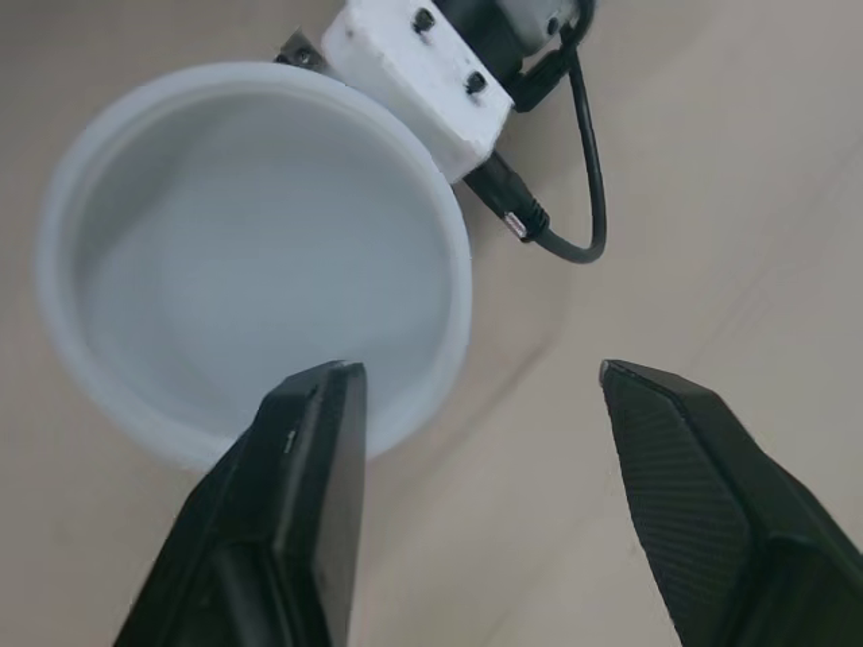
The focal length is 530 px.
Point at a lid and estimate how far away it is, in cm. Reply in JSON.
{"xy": [244, 270], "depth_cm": 10.0}
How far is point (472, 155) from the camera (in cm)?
13.7
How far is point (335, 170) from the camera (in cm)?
9.4
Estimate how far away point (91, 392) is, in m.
0.085
